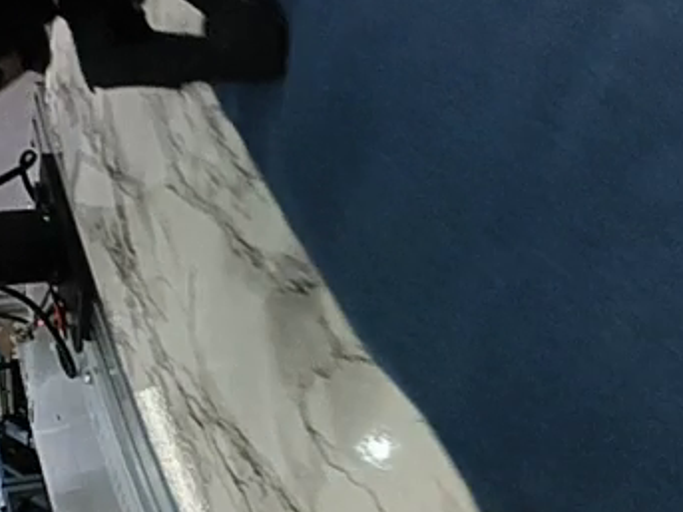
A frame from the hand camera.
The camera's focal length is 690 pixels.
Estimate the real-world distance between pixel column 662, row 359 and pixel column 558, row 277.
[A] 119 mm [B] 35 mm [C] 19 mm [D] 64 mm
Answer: [C]
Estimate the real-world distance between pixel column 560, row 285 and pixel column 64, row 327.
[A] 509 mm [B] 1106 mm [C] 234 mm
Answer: [A]
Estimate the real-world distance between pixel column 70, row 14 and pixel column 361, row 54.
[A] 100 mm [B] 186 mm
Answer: [A]
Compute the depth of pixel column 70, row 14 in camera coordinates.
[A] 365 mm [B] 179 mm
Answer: [B]
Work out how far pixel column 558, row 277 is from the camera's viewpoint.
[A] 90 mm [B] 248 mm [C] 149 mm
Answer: [A]
